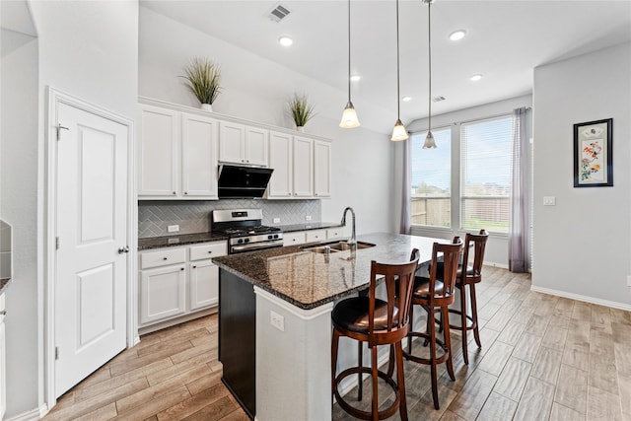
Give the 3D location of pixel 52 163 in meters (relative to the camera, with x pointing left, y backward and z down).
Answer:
(1.76, -1.79, -0.32)

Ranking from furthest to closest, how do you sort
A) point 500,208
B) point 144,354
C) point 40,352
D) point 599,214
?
point 500,208 > point 599,214 > point 144,354 > point 40,352

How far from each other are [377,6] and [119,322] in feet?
12.6

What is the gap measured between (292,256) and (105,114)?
6.35ft

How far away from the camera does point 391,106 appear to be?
5609 mm

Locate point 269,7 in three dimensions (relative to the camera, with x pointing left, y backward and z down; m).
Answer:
(0.45, -2.64, -2.01)

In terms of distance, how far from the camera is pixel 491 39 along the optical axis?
3236mm

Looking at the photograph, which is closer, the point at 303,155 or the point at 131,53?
the point at 131,53

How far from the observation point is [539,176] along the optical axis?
3.96m

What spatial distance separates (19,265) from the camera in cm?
165

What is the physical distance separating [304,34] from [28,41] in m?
2.40

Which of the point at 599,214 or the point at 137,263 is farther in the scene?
the point at 599,214

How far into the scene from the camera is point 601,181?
137 inches

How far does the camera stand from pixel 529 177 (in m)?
4.88

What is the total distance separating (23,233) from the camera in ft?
5.46

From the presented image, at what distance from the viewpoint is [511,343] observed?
8.38 feet

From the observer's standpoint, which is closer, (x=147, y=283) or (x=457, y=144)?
(x=147, y=283)

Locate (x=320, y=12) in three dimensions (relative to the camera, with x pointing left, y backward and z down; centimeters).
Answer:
(-6, -272, -202)

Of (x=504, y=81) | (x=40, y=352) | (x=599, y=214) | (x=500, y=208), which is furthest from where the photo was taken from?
(x=500, y=208)

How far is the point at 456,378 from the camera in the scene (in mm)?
2061

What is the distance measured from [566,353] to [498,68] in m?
3.75

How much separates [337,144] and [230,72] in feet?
8.37

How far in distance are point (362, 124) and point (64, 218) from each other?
5245 mm
